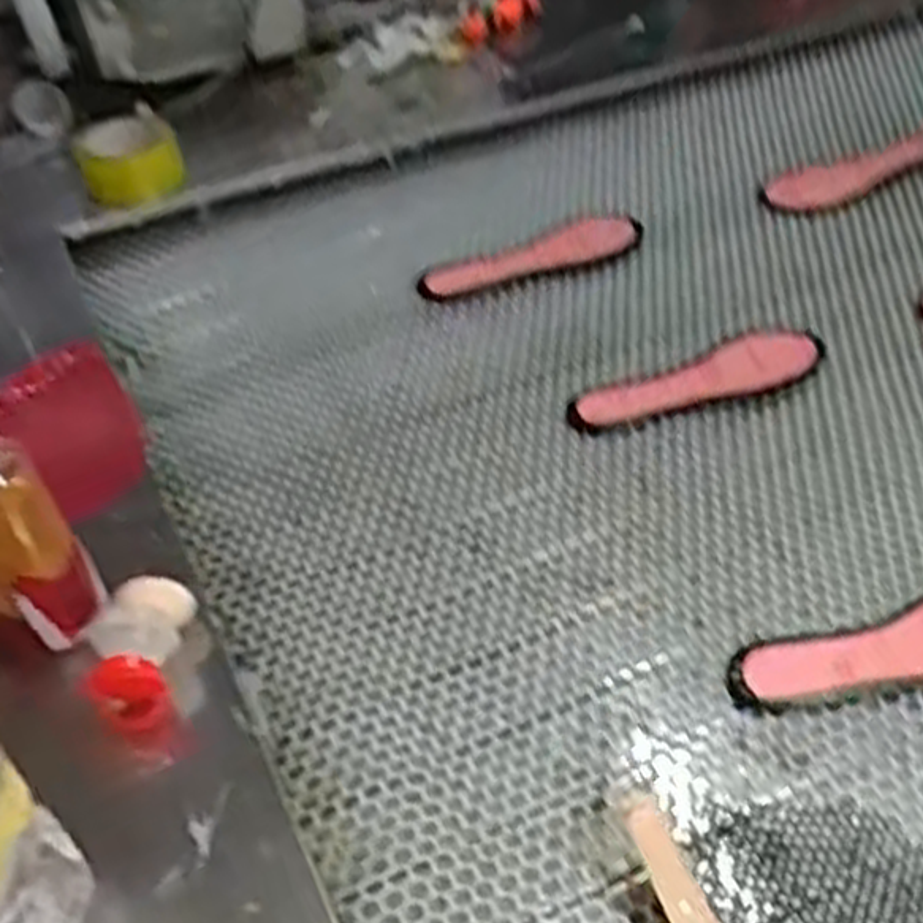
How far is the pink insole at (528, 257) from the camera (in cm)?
120.1
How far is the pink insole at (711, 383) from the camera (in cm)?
105.8
